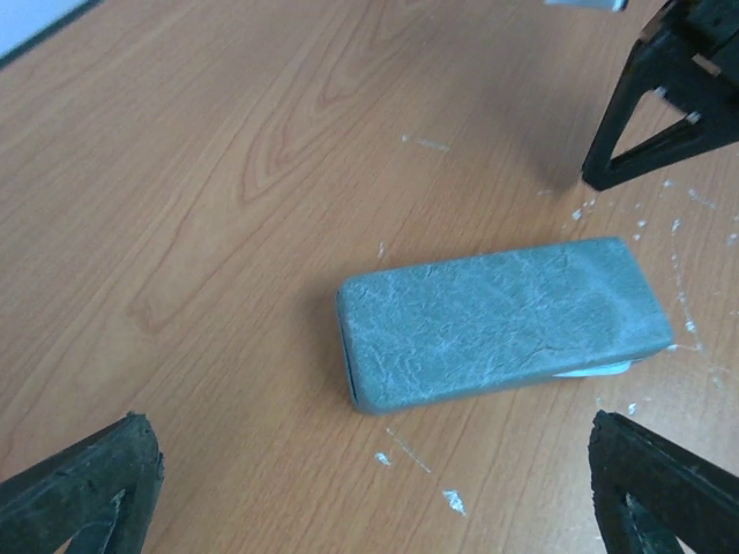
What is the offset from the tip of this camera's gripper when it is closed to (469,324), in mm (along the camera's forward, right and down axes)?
(119, 48, -13)

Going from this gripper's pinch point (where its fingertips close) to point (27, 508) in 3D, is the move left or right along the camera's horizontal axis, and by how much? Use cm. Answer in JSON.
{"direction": "left", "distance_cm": 4.7}

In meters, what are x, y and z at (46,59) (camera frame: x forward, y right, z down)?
(0.310, -0.222, -0.152)

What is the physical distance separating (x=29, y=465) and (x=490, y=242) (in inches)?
10.31

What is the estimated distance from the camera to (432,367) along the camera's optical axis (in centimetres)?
20.3

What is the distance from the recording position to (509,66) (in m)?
0.35

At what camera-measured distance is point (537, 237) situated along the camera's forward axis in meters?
0.28

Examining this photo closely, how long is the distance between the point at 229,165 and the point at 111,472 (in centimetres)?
23.6

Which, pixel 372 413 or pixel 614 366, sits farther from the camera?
pixel 614 366

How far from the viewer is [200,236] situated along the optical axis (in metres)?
0.26

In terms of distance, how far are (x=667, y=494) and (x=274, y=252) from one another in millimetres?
221

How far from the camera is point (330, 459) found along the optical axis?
21.4 centimetres

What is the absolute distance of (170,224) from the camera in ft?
0.86

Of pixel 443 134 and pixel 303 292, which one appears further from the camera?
pixel 443 134

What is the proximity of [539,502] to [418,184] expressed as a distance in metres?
0.19

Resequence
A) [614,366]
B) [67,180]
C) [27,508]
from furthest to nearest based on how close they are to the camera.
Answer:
[67,180] → [614,366] → [27,508]

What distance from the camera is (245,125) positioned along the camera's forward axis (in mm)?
301

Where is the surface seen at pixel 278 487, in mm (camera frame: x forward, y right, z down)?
(206, -40, 96)

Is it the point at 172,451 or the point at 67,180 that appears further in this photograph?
the point at 67,180

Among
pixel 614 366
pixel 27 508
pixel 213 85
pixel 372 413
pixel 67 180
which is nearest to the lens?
pixel 27 508

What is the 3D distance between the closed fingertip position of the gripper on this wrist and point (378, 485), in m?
0.13

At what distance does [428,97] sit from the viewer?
32.9 cm

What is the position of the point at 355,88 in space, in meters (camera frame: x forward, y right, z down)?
(0.326, -0.008, -0.138)

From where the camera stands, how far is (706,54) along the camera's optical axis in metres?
0.20

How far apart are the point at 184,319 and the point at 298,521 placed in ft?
0.38

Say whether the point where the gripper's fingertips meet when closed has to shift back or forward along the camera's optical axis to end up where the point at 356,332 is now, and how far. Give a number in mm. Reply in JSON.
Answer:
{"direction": "forward", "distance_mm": 113}

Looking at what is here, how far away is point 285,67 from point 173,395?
0.24 m
